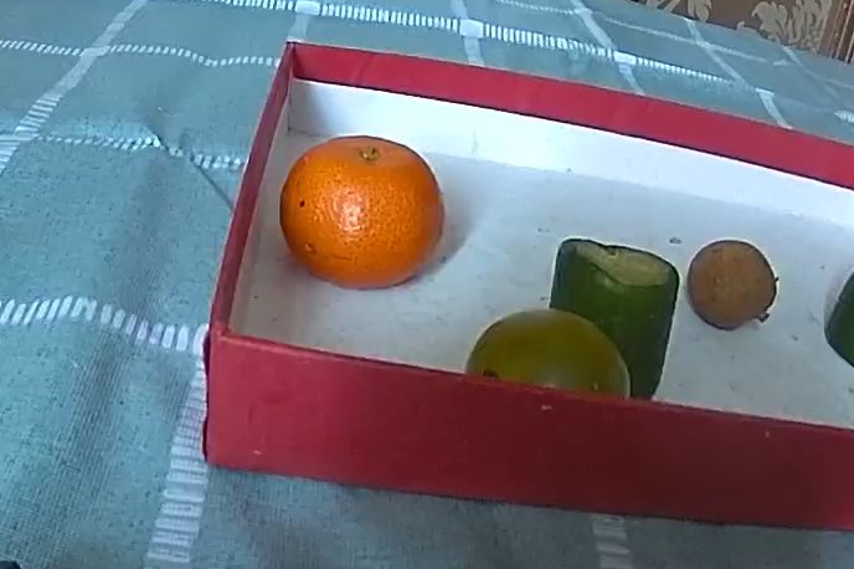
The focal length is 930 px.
Determine the physical width of the large orange seen at 356,205.
1.7 inches
